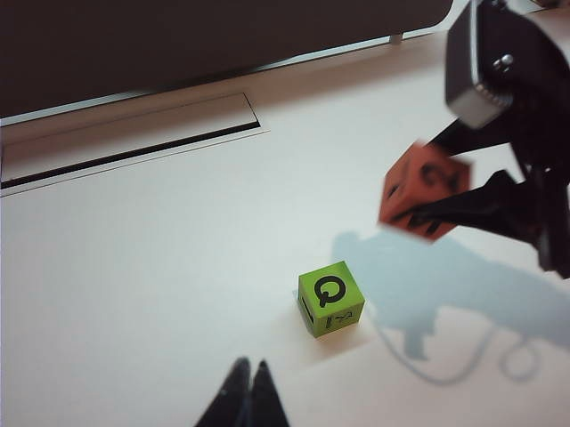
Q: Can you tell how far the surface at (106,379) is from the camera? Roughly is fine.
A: 16 in
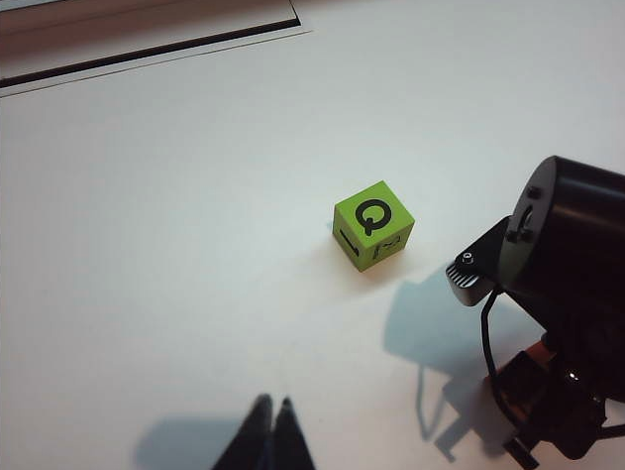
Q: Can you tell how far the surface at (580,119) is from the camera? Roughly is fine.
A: 20 in
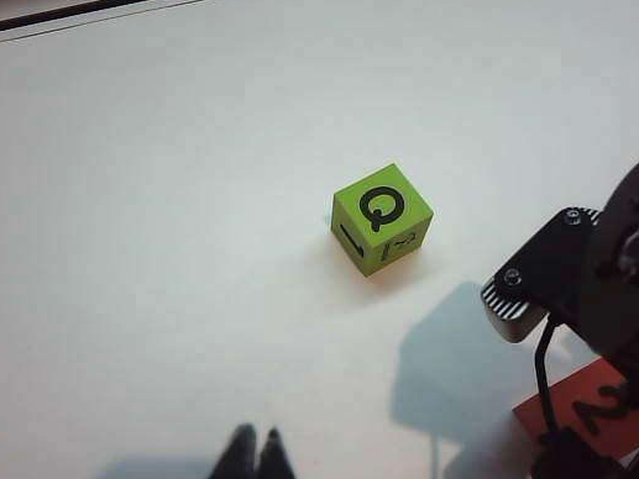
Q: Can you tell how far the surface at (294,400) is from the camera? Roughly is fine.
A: 15 in
